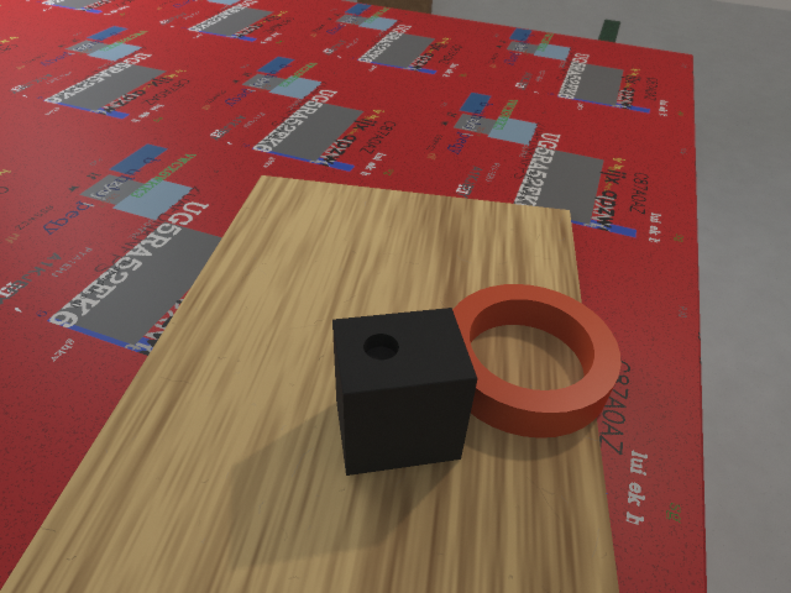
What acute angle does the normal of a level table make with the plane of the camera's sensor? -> 42°
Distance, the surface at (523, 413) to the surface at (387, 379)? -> 0.093 meters
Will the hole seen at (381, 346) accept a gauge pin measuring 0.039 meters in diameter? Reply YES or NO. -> NO
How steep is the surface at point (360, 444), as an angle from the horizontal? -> 90°
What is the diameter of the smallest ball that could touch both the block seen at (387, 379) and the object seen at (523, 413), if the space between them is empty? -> 0.005 meters
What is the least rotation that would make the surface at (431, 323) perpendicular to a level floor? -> 90°
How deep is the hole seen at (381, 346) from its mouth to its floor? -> 0.010 meters
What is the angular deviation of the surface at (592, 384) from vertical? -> 90°
